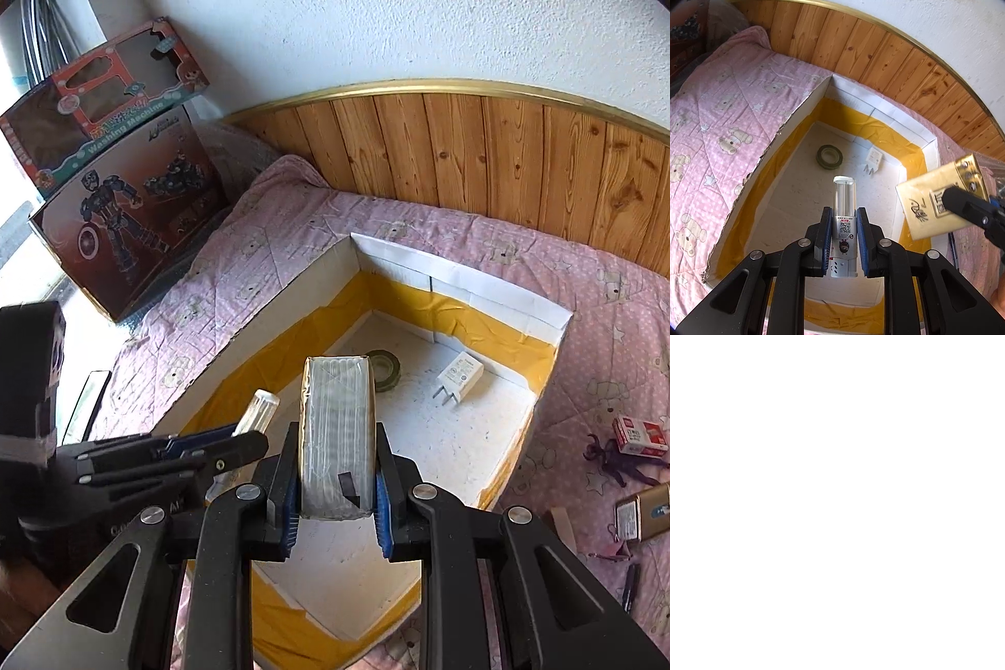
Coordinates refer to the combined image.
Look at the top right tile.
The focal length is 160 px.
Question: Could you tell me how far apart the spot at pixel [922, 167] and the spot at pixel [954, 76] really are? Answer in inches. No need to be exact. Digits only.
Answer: 15

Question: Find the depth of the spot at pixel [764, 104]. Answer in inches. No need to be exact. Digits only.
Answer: 12

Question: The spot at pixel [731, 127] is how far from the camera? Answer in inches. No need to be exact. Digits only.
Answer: 10

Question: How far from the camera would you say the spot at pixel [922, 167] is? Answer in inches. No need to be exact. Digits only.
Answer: 10

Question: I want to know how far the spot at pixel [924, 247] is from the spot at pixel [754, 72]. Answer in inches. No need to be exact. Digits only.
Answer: 22

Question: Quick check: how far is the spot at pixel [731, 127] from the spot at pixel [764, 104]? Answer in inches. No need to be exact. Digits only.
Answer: 4

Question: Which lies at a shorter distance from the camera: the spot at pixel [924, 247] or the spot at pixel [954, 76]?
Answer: spot at pixel [924, 247]

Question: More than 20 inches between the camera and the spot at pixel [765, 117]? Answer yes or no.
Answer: no

